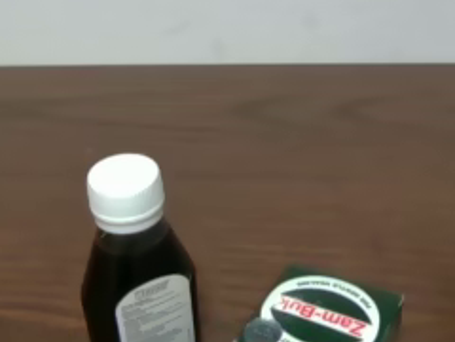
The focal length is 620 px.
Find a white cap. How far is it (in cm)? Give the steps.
Location: (126, 190)
Edges: (126, 154), (126, 232)
Apparent span = 232 - 154 = 78 px
Actual span ~ 3.3 cm
Distance = focal length * actual span / apparent span = 620 * 3.3 / 78 = 26.2 cm
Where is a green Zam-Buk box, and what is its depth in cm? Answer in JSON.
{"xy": [319, 337], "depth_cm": 28.2}
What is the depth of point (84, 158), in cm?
47.6
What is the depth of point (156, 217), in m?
0.253
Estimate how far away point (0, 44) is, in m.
0.623
